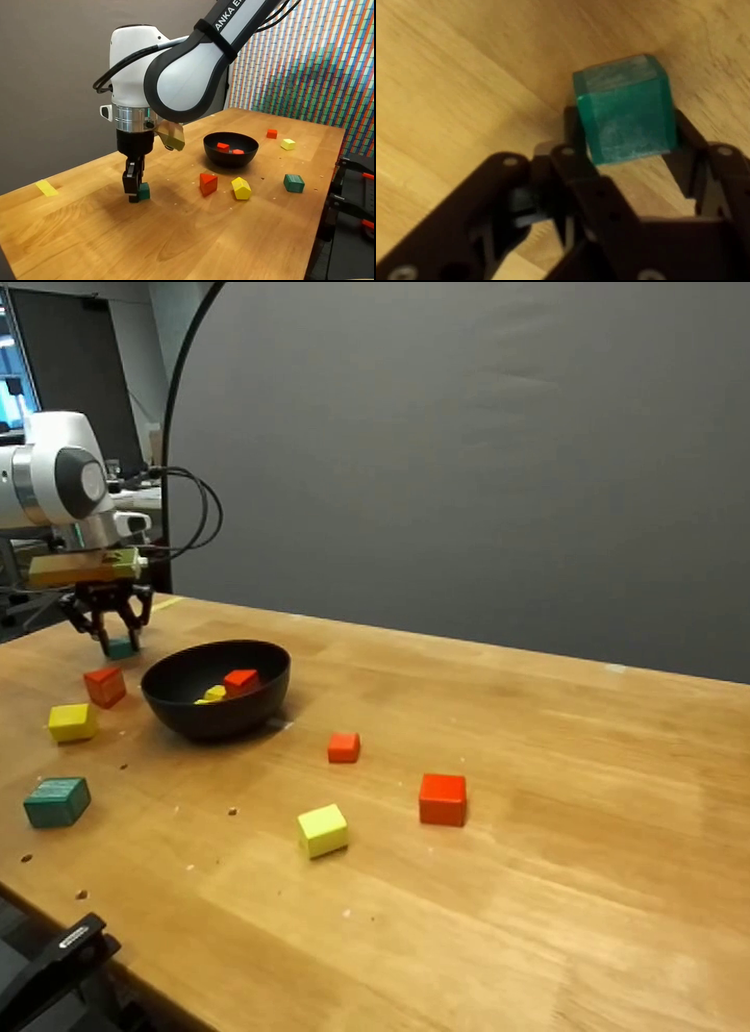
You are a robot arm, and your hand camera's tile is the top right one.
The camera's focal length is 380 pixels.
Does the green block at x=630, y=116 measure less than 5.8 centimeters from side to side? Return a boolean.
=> true
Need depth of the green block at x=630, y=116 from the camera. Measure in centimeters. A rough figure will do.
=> about 14 centimeters
